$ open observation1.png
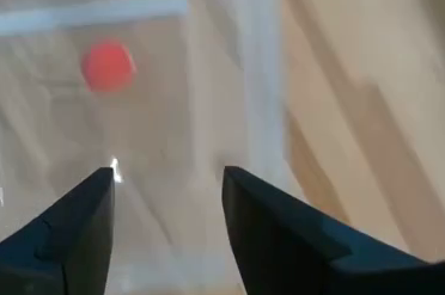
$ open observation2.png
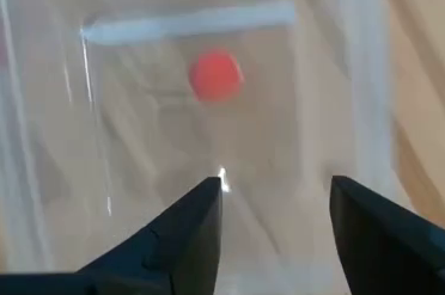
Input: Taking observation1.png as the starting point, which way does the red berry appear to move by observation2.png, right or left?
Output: Right
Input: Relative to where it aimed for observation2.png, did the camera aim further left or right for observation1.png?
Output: Right
